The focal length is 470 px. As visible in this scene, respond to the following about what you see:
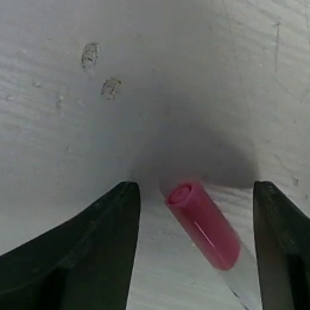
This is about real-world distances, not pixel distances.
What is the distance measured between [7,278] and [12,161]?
0.08 metres

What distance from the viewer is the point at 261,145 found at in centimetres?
14.6

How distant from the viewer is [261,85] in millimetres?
137

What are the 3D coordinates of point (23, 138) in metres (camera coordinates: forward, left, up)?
(0.144, 0.039, 0.005)

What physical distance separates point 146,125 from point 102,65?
22 millimetres

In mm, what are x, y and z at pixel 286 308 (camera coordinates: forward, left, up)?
(84, -24, -28)

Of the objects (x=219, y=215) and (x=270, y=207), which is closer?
(x=270, y=207)

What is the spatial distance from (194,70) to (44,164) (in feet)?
0.18

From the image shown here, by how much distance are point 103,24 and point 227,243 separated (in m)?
0.08

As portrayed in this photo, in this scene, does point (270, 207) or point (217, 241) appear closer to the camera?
point (270, 207)

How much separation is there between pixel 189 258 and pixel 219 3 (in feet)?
0.28

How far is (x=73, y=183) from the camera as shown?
0.494ft

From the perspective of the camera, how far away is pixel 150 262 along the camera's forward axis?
6.47 inches

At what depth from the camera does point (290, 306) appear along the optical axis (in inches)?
3.17

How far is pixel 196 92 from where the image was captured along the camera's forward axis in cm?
13.8

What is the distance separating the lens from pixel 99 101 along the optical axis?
13.9cm

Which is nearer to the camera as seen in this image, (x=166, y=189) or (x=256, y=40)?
(x=256, y=40)

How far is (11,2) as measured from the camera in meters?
0.13

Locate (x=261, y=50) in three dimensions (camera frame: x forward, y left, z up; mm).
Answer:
(133, -31, 31)

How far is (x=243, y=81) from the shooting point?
5.38 inches

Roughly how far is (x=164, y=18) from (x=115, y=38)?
0.049ft
